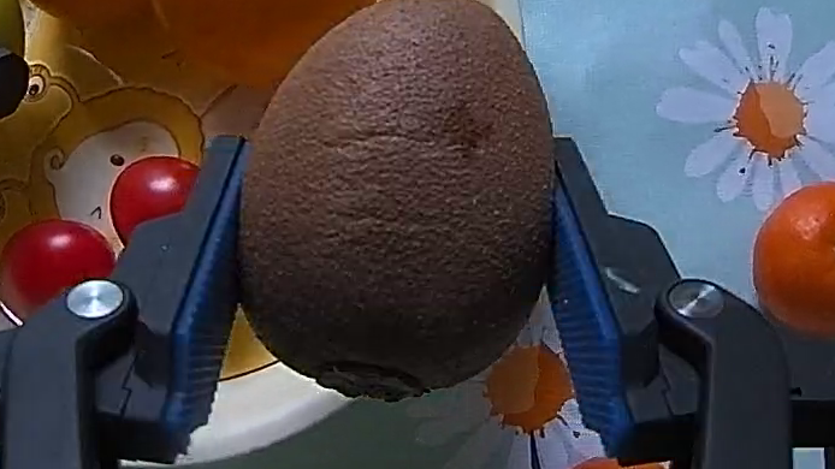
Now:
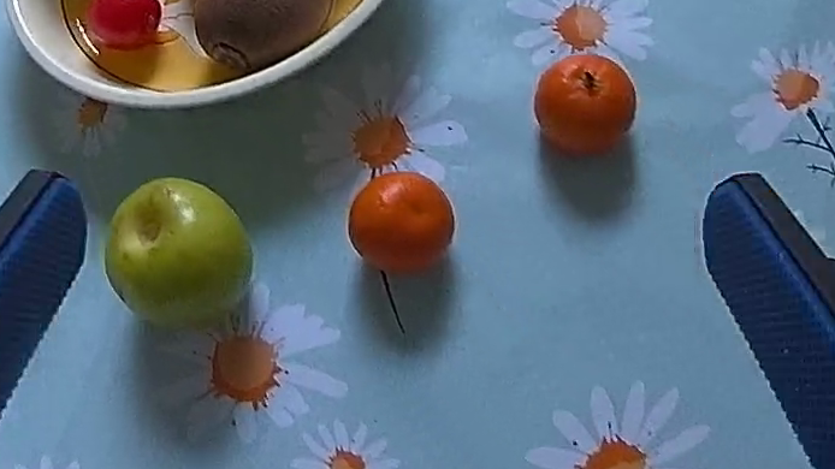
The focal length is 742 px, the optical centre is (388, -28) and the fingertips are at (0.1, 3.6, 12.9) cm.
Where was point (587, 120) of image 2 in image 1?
out of view
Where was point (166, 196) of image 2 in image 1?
out of view
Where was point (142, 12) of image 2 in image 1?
[90, 270]
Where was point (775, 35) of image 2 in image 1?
out of view
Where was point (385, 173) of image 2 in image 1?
[565, 456]
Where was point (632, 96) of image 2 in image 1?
out of view
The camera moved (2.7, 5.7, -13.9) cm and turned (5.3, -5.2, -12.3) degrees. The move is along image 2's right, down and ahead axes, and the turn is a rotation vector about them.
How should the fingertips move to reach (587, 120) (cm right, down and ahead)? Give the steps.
In image 1: out of view, so can't triangulate
Depth ≈ 25.6 cm
Right of the camera ≈ 7.1 cm
Down from the camera ≈ 5.3 cm
From the fingertips = (right, down, depth) − fingertips = (7.1, 5.3, 25.6) − (0.1, 3.6, 12.9) = (7.0, 1.7, 12.7) cm
Would closing now pinch that exact spot? no
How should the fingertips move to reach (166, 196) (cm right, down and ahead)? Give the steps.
In image 1: out of view, so can't triangulate
Depth ≈ 23.1 cm
Right of the camera ≈ -7.4 cm
Down from the camera ≈ 7.5 cm
From the fingertips = (right, down, depth) − fingertips = (-7.4, 7.5, 23.1) − (0.1, 3.6, 12.9) = (-7.5, 3.9, 10.2) cm
Would closing now pinch that exact spot? no
